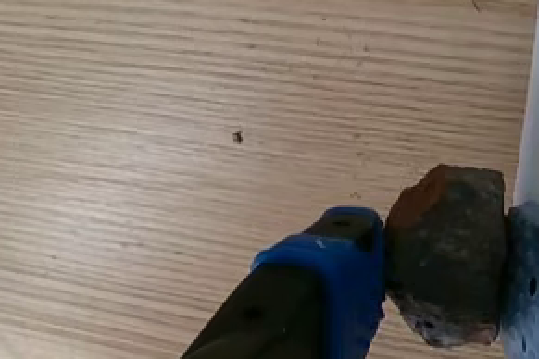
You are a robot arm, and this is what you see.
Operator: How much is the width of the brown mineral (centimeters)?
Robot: 2.1 cm
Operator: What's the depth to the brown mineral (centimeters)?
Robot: 12.4 cm
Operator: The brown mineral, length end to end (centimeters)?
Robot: 3.4 cm
